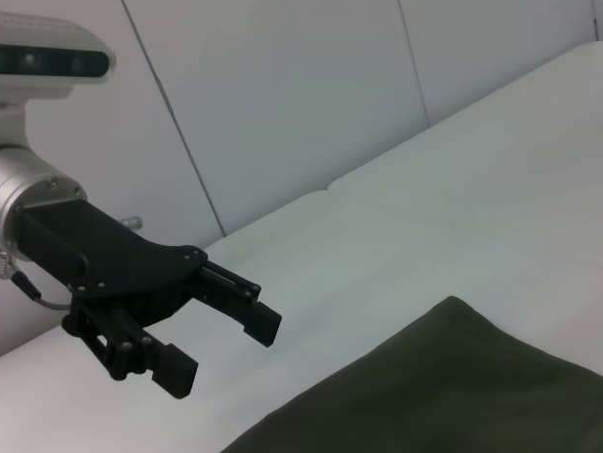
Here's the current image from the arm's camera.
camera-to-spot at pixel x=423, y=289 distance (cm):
53
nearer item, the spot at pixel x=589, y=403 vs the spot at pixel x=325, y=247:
spot at pixel x=589, y=403
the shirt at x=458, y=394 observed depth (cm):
40
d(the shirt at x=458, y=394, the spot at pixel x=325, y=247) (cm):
30
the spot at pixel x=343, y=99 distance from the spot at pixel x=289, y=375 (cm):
50
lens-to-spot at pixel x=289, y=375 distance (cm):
49
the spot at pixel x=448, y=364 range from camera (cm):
43
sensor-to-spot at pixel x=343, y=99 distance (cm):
87
